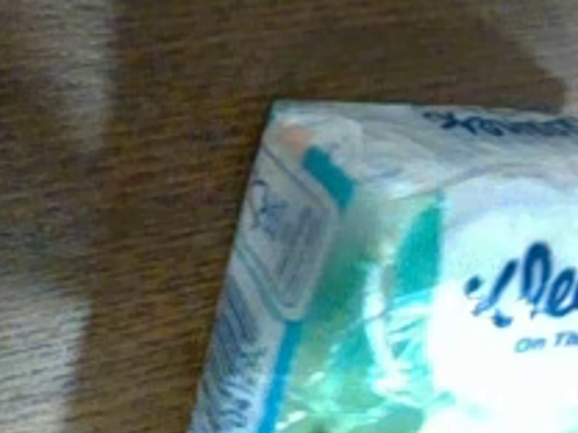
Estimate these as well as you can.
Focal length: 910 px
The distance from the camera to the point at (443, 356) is 4 in.
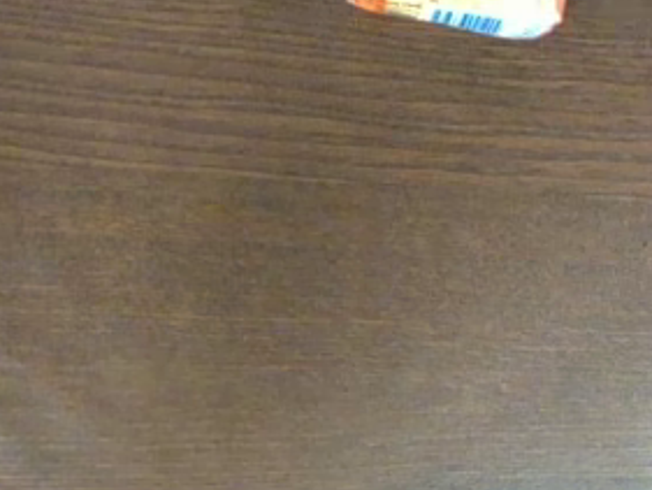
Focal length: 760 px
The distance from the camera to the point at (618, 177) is 11 in.
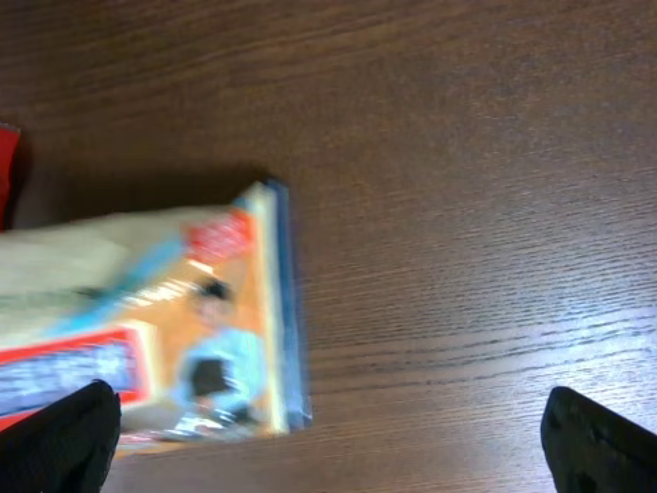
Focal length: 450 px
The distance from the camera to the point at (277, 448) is 10 in.
